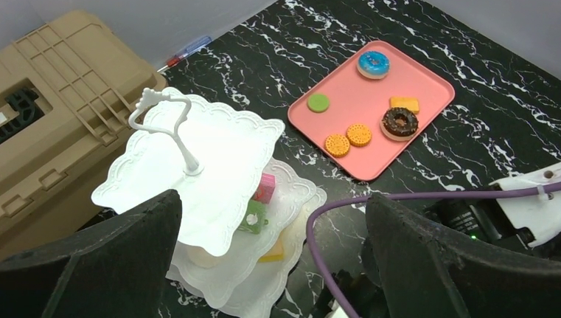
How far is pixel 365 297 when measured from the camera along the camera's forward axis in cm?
35.1

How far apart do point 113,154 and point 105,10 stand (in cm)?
30.1

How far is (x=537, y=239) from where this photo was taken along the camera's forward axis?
27.7 centimetres

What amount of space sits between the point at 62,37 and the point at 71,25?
26 millimetres

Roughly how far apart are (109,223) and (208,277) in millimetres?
307

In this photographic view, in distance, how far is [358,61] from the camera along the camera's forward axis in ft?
2.249

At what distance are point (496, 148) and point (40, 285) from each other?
2.357ft

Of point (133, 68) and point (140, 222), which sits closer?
point (140, 222)

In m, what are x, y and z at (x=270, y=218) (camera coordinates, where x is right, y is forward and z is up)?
(-0.012, 0.416, -0.077)

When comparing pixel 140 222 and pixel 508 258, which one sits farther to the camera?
pixel 140 222

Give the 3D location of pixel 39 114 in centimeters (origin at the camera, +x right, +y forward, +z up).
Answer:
(-31.6, 41.0, 5.8)

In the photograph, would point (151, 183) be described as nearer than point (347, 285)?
Yes

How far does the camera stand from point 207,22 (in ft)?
2.415

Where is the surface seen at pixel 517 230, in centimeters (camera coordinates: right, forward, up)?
(21.2, 28.4, -6.4)

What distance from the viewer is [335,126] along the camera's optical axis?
63.3 cm

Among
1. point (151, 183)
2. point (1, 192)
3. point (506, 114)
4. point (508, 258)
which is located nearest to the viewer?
point (508, 258)

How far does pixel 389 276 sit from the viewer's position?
118 millimetres

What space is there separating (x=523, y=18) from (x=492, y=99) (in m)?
0.202

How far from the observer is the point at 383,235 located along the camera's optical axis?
0.409ft

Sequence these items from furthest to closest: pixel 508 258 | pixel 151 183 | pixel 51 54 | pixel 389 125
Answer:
pixel 389 125 → pixel 51 54 → pixel 151 183 → pixel 508 258

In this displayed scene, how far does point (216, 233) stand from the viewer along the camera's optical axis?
28.3 centimetres

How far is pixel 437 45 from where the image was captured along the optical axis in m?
0.732

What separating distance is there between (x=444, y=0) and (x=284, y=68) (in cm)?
45.4
